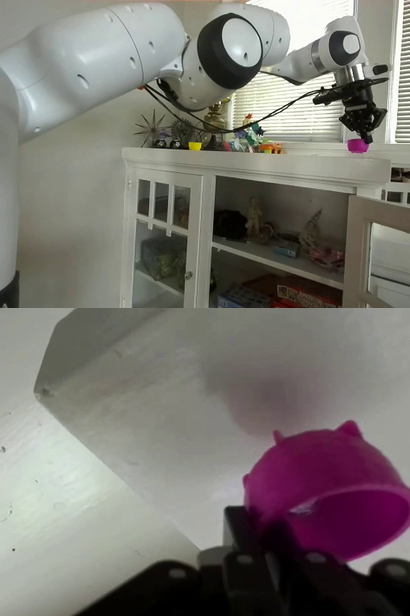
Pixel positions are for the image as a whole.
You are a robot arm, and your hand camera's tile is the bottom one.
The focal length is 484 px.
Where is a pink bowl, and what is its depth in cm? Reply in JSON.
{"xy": [326, 462], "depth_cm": 15.0}
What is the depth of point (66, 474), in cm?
49.4
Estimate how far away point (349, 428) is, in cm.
16.7
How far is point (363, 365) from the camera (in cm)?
17.4
